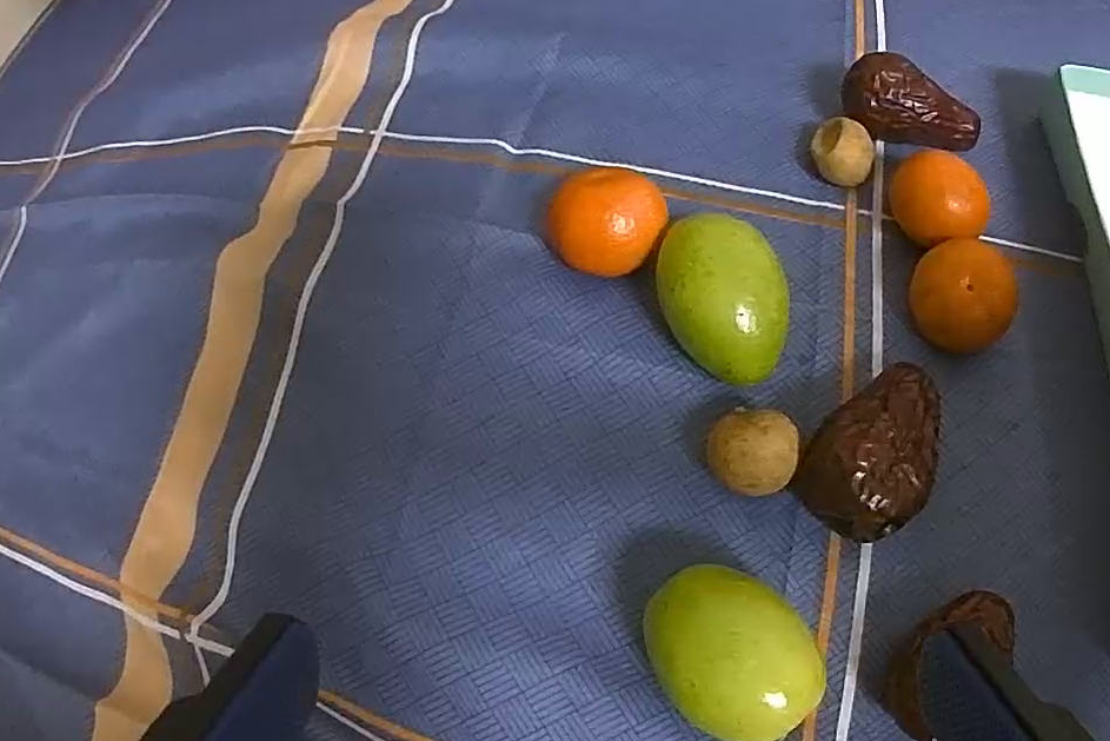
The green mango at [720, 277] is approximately 37 millimeters in width.
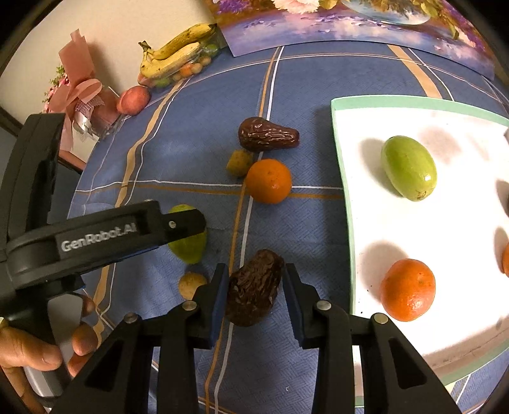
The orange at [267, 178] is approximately 34 millimeters in width.
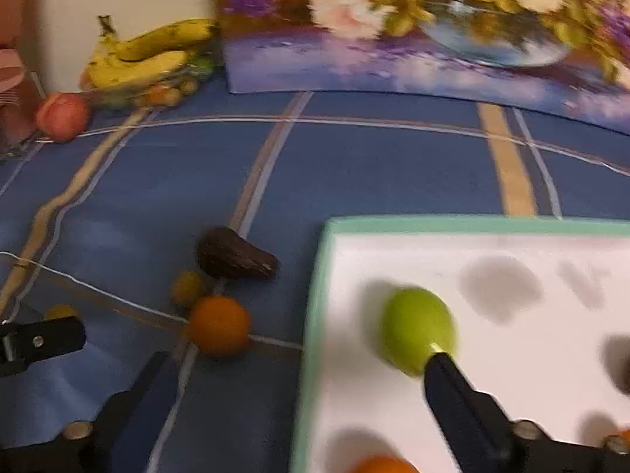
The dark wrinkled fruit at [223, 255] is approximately 28 millimeters in width.
